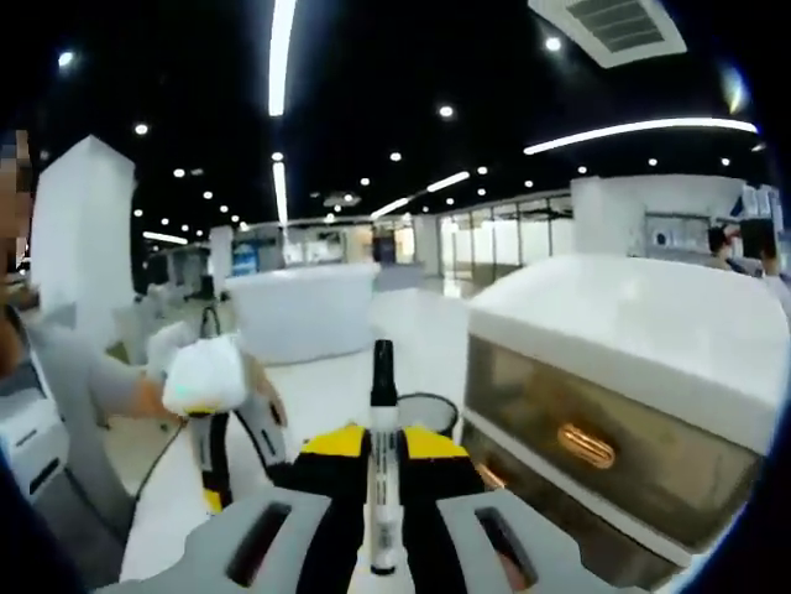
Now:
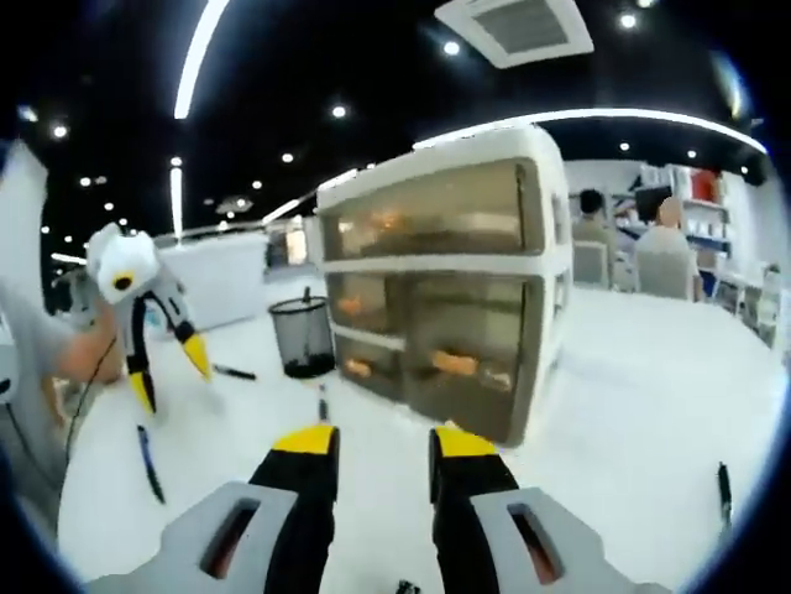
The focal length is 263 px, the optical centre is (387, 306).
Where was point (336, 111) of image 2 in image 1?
[443, 112]
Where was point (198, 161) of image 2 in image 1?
[300, 156]
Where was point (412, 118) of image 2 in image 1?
[520, 119]
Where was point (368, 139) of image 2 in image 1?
[477, 140]
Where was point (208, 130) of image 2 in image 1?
[307, 127]
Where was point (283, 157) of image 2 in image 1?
[391, 156]
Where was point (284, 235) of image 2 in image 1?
[393, 232]
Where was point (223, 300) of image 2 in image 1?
[326, 332]
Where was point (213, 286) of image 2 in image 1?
[315, 317]
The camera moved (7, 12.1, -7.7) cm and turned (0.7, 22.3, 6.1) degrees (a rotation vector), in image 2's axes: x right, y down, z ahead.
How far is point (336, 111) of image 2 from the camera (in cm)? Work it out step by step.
In image 1: (443, 112)
Lens distortion: too large to triangulate
Estimated depth ≈ 247.2 cm
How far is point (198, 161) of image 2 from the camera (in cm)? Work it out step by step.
In image 1: (300, 156)
Lens distortion: too large to triangulate
Estimated depth ≈ 271.5 cm
